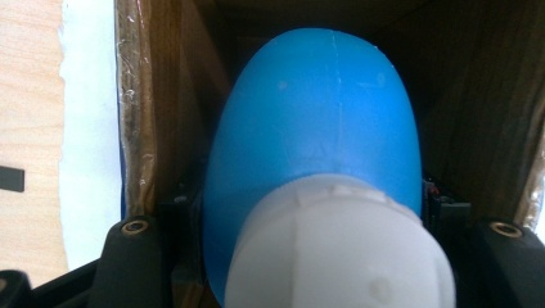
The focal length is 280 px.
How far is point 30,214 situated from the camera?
0.255 metres

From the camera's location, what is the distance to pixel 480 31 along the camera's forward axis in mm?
80

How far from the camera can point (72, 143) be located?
234 mm

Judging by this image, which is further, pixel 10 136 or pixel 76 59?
pixel 10 136

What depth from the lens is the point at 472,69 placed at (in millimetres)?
81

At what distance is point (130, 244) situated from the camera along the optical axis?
0.063 m

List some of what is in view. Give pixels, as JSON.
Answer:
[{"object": "blue bottle", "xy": [318, 122]}]

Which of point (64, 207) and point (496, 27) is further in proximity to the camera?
point (64, 207)

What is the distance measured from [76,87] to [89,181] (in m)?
0.079

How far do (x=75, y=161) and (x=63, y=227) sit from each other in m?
0.064

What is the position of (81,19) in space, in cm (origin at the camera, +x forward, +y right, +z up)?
(21.5, -14.9, 10.5)

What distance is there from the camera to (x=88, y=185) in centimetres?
24.0

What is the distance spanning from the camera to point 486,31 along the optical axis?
8.1 centimetres

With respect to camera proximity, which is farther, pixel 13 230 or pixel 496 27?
pixel 13 230

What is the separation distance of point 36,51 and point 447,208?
30.2 centimetres

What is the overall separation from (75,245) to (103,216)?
0.041 metres

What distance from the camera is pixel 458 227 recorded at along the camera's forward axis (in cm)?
7.3

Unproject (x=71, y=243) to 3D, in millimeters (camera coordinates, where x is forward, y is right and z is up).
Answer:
(250, -182, -80)
